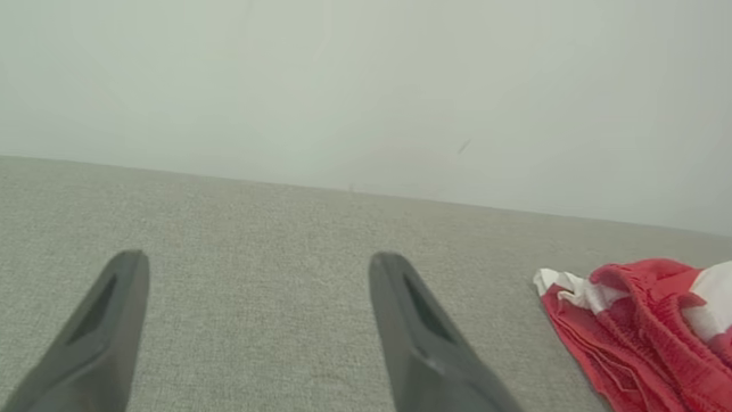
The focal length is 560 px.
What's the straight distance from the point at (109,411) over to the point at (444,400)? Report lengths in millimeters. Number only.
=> 49
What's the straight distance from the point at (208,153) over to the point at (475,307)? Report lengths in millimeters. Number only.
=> 388
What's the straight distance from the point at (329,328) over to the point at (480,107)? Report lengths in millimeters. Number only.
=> 434
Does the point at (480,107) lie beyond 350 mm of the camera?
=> Yep.
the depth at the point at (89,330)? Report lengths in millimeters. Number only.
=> 78
